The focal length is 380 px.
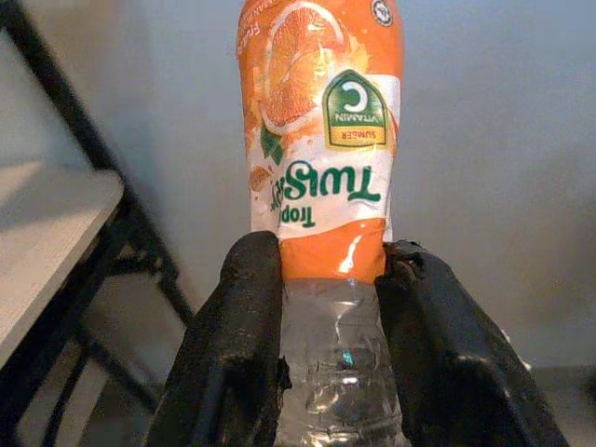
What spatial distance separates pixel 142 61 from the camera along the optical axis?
1.384 ft

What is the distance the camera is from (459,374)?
60mm

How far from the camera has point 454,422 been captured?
6.3 cm

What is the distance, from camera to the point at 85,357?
70.8 centimetres

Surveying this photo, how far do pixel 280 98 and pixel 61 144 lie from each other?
49.3 cm

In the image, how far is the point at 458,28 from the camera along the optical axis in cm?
38.8

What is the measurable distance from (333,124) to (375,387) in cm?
6.4

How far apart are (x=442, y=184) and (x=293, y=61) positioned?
0.46m

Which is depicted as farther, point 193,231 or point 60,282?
point 193,231

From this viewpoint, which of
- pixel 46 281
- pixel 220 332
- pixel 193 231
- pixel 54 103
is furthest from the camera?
pixel 193 231

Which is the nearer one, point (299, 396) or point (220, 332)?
point (220, 332)

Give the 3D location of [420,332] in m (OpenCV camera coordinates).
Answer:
(0.021, 0.019, 0.068)

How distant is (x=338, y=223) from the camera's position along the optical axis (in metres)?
0.09

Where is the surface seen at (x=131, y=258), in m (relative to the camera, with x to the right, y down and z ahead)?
(-0.236, 0.046, 0.529)

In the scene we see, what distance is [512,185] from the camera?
1.651 feet

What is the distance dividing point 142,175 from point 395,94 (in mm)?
494

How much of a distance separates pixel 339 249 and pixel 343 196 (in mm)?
12

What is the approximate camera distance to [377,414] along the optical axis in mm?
94

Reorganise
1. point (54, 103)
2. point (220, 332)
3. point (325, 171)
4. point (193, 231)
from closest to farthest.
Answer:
point (220, 332) → point (325, 171) → point (54, 103) → point (193, 231)

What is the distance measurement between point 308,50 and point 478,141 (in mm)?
437

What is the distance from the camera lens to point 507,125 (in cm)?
45.2

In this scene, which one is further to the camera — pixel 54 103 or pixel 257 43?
pixel 54 103

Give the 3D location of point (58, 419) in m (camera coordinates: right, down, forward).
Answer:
(-0.401, 0.318, 0.628)
